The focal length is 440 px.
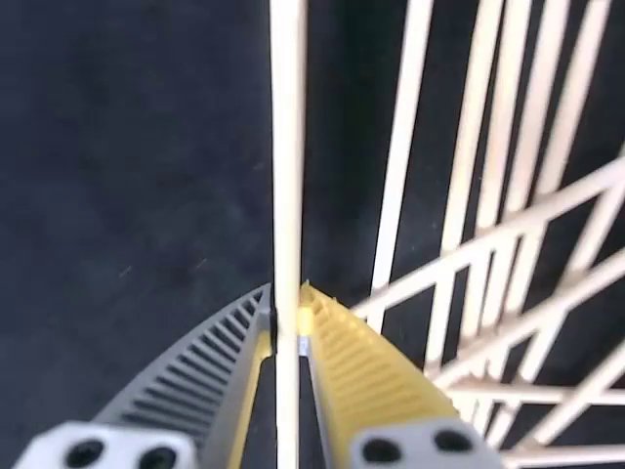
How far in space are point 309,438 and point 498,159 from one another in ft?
0.447

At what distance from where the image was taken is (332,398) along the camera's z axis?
90 mm

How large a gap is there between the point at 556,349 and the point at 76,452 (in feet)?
0.537

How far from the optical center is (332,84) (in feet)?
0.404

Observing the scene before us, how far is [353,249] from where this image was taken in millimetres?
148

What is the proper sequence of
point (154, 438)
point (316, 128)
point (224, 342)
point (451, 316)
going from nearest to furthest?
point (154, 438) < point (224, 342) < point (316, 128) < point (451, 316)

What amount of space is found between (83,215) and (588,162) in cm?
15.7

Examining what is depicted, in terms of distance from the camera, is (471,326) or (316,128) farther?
(471,326)

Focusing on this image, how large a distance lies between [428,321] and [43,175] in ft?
0.450

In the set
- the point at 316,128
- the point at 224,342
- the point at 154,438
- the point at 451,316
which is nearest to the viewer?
the point at 154,438

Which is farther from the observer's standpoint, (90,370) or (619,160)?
(90,370)

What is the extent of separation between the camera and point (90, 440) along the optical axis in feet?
0.233

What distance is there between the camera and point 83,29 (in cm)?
11.7

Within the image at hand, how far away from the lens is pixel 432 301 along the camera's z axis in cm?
15.8

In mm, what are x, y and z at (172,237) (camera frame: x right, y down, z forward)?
(-43, 3, 146)

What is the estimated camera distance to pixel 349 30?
0.384 ft

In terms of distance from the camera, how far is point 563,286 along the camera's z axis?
154 mm

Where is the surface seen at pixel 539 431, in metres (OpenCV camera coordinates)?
(0.099, 0.084, 0.185)

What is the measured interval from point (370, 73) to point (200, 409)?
0.093 m

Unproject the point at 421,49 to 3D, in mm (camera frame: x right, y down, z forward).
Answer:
(31, -47, 117)

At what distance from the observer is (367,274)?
0.499ft

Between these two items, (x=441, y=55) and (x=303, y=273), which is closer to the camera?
(x=441, y=55)

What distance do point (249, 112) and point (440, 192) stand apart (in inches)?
2.49
